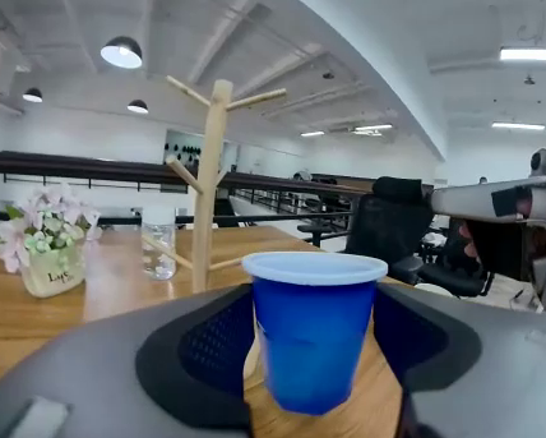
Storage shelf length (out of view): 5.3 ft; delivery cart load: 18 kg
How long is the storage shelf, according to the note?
5.3 ft
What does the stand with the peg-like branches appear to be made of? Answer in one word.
Wood
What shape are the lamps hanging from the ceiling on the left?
Rounded domes
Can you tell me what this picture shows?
A gripper holds a blue cup over a table with a branched stand, a pot of flowers and a clear container, in a large white room with office chairs.
how far the spot at 180,268 from the wooden mug tree seen at 208,187
Answer in cm. Answer in a sentence.
The wooden mug tree seen at 208,187 lies at a distance from the spot at 180,268 of about 32.1 cm.
